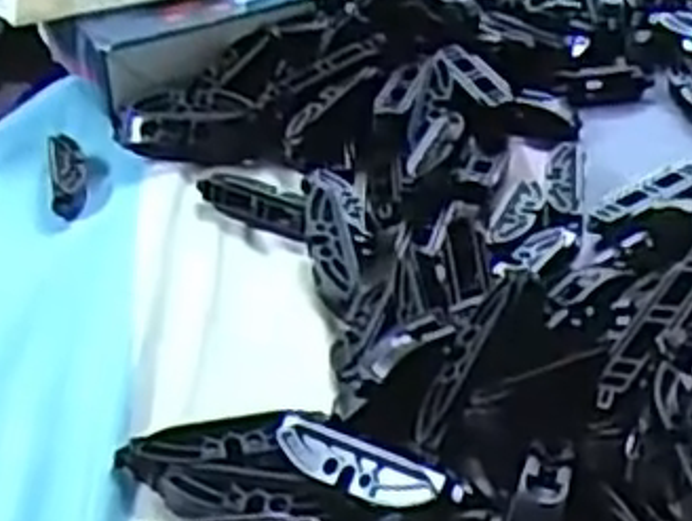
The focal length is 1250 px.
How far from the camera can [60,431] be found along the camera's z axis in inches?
19.82

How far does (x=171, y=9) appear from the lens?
77.2 centimetres

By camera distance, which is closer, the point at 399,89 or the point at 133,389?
the point at 133,389

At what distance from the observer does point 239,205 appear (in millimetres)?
641

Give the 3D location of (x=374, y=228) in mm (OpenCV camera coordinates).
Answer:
(14, -15, 598)

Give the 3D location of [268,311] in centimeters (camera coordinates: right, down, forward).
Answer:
(-3.5, 2.3, 57.1)

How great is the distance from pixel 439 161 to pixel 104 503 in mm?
245

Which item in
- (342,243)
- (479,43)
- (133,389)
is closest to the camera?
(133,389)

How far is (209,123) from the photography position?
67.9cm

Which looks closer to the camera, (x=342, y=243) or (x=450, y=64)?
(x=342, y=243)

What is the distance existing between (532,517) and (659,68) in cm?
43.8

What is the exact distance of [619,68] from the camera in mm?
752

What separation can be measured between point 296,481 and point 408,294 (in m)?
0.115

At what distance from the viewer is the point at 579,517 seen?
15.75 inches

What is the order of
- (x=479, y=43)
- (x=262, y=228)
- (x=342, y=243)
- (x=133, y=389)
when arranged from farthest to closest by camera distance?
1. (x=479, y=43)
2. (x=262, y=228)
3. (x=342, y=243)
4. (x=133, y=389)

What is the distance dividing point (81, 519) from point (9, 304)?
0.169 meters

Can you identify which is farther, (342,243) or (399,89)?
(399,89)

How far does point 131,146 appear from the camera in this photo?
2.291ft

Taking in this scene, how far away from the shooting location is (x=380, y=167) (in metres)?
0.646

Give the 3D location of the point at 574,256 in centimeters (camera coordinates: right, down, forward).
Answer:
(10.7, -0.2, 58.5)

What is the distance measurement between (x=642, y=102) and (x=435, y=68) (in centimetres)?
12.9

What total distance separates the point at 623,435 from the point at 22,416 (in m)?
0.252

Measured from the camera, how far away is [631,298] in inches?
18.23
